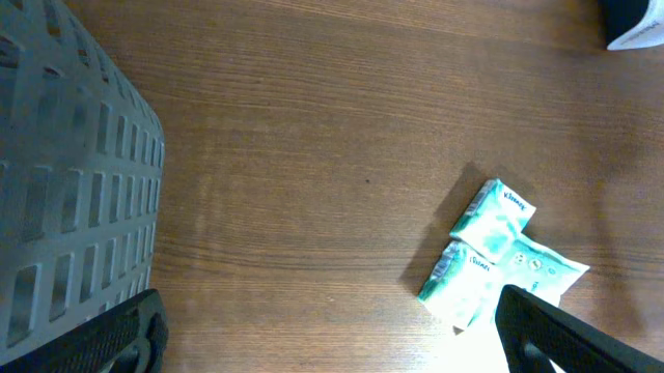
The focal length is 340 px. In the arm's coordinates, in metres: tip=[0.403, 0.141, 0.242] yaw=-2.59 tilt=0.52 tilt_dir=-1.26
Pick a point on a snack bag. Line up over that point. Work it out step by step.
Snack bag: at (490, 226)
Where the gripper would land: (299, 232)
Gap right in the image ≈ 0.194 m
Gap up in the image ≈ 0.008 m
Image right, in the arm's axes = (cos(yaw), sin(yaw)) = (cos(-2.59), sin(-2.59)) = (-0.852, -0.524)
Image up, in the arm's axes = (-sin(yaw), cos(yaw)) = (0.524, -0.852)
Move = gap right × image right + gap up × image up = 0.194 × (-0.852, -0.524) + 0.008 × (0.524, -0.852) = (-0.161, -0.108) m
Target = tip + move = (0.403, 0.141) + (-0.161, -0.108) = (0.242, 0.033) m
Distance to move = √((-0.161)² + (-0.108)²) = 0.194 m
Lined up to begin with (within 0.02 m)? 0.194 ≥ 0.02, so no
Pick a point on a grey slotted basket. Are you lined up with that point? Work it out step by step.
Grey slotted basket: at (81, 134)
Where the gripper would land: (299, 232)
Gap right in the image ≈ -0.103 m
Gap up in the image ≈ 0.060 m
Image right, in the arm's axes = (cos(yaw), sin(yaw)) = (cos(-2.59), sin(-2.59)) = (-0.852, -0.524)
Image up, in the arm's axes = (-sin(yaw), cos(yaw)) = (0.524, -0.852)
Move = gap right × image right + gap up × image up = -0.103 × (-0.852, -0.524) + 0.060 × (0.524, -0.852) = (0.119, 0.003) m
Target = tip + move = (0.403, 0.141) + (0.119, 0.003) = (0.522, 0.144) m
Distance to move = √(0.119² + 0.003²) = 0.119 m
Lined up (within 0.02 m)? 0.119 ≥ 0.02, so no
